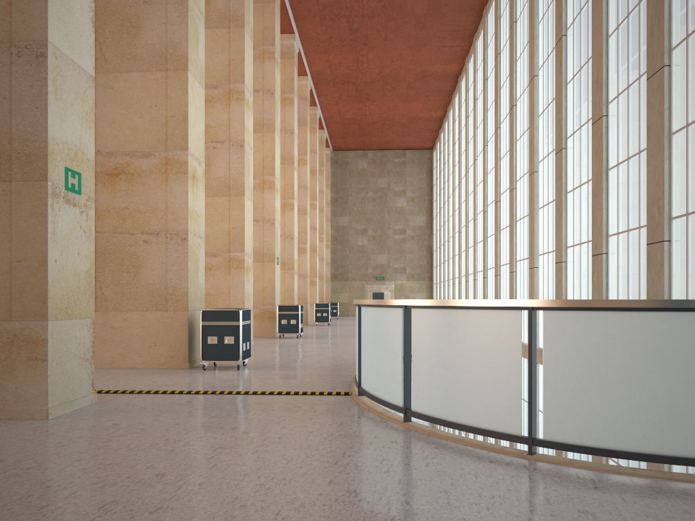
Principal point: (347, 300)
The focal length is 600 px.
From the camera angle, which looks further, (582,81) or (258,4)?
(258,4)

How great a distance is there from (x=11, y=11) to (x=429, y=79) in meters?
37.0

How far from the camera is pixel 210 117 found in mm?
22126

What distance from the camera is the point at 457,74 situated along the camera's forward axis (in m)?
41.4

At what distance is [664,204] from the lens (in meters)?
12.0

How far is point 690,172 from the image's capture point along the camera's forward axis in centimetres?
1128

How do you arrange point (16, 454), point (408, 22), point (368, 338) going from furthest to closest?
point (408, 22), point (368, 338), point (16, 454)

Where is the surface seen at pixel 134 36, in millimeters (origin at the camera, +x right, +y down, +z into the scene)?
(-5528, -6812, 15556)

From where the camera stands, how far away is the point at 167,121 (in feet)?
50.8

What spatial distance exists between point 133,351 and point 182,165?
4.96 metres

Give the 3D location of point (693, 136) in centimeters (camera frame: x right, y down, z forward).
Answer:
(644, -305, 1118)

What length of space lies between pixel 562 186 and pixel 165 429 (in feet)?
48.5

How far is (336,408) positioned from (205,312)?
640cm

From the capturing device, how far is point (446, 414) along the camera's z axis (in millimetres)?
7741

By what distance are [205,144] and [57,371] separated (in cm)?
1471

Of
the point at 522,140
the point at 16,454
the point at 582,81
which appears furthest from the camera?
the point at 522,140

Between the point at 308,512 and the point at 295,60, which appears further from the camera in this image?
the point at 295,60

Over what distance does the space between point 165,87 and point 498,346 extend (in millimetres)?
12229

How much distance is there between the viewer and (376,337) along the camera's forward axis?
9.64 m

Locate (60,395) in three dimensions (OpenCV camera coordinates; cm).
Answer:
(-440, 146, 922)

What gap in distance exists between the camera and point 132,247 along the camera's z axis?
51.0ft

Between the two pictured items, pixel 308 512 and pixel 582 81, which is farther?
pixel 582 81

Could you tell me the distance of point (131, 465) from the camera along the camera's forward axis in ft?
21.1
